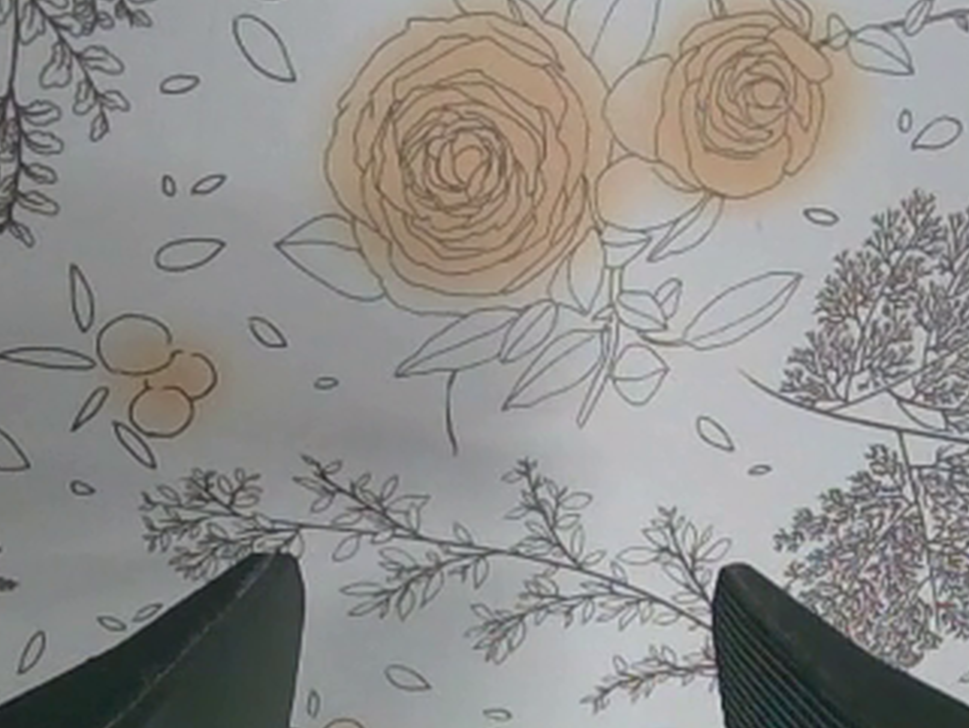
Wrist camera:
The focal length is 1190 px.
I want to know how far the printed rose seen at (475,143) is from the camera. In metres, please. About 0.16 metres from the camera.
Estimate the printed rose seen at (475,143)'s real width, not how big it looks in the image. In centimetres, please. Somewhere near 4 centimetres.
